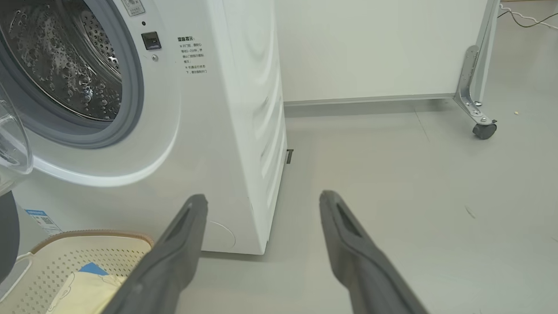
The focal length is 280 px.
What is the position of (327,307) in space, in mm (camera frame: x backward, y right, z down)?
(-525, 90, 277)

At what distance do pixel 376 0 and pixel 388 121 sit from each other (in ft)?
1.273

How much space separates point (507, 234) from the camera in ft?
2.007

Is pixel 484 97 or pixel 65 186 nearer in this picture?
pixel 65 186

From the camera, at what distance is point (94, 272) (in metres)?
0.516

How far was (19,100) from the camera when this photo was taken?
0.467 m

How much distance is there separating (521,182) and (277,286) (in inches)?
25.81

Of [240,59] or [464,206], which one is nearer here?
[240,59]

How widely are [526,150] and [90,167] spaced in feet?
3.613

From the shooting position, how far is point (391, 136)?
0.955 metres

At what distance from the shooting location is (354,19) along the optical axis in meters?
0.883

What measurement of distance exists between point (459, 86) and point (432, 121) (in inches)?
5.45

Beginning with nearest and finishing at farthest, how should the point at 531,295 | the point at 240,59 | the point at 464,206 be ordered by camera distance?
the point at 240,59 < the point at 531,295 < the point at 464,206

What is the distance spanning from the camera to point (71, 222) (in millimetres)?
634

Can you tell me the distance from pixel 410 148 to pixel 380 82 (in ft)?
0.833

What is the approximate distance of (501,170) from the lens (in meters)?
0.771

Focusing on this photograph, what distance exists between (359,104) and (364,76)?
0.628 feet

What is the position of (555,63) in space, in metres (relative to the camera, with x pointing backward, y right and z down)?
(-1.267, 1.198, -0.408)

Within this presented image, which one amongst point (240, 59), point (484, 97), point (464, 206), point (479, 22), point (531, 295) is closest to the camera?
point (240, 59)

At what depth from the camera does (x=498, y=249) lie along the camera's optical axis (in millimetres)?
587

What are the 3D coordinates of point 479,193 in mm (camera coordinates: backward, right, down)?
(-714, 488, 89)

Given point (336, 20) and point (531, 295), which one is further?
point (336, 20)

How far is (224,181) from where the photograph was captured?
48.0 cm
